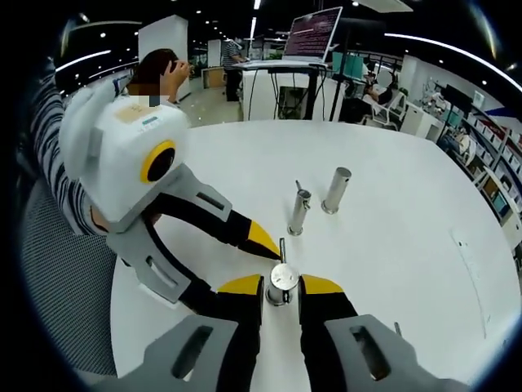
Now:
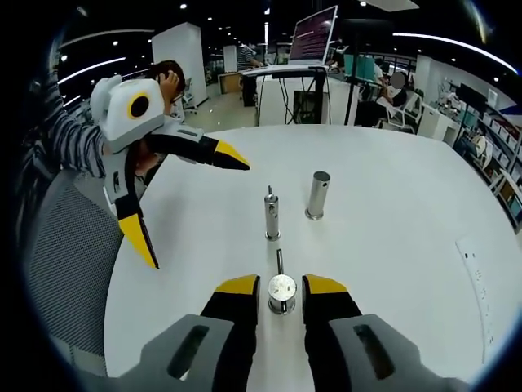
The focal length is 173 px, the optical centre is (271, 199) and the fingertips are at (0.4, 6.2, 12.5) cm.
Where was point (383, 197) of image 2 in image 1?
[385, 192]
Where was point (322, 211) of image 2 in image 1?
[338, 205]
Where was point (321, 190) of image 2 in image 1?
[342, 185]
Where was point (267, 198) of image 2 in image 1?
[301, 193]
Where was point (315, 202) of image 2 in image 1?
[333, 196]
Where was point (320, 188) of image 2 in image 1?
[341, 183]
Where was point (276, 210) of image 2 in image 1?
[308, 204]
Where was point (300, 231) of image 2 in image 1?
[319, 225]
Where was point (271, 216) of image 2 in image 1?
[303, 211]
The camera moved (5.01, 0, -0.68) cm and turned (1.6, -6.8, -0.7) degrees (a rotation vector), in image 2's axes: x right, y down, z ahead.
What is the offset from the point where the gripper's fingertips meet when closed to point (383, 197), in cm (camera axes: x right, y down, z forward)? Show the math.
Match in image 1: (385, 192)
Lens distortion: too large to triangulate
Estimated depth ≈ 25.1 cm
Right of the camera ≈ 19.3 cm
Down from the camera ≈ -0.4 cm
From the fingertips = (right, down, depth) - fingertips = (19.3, -0.4, 25.1) - (0.4, 6.2, 12.5) = (18.9, -6.6, 12.6) cm
If I closed now, would that point be between the fingertips? no
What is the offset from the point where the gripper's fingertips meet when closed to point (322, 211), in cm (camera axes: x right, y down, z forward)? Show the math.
Match in image 1: (338, 205)
Lens distortion: small
Without the rotation = (338, 205) rotated by (-1.6, 6.8, 0.7) degrees = (363, 211)
Parallax in x = 363 - 322 = 41 px
Pixels from centre = 363 - 271 = 92 px
Depth = (focal length * move right - pixels from centre * move ahead) / parallax = (173 * 5.01 - 92 * (-0.68)) / 41 = (866.73 - (-62.56)) / 41 = 929.29 / 41 = 22.7 cm
Right of the camera ≈ 7.0 cm
Down from the camera ≈ 1.5 cm
From the fingertips = (right, down, depth) - fingertips = (7.0, 1.5, 22.7) - (0.4, 6.2, 12.5) = (6.6, -4.7, 10.2) cm
If I closed now, would that point be between the fingertips? no
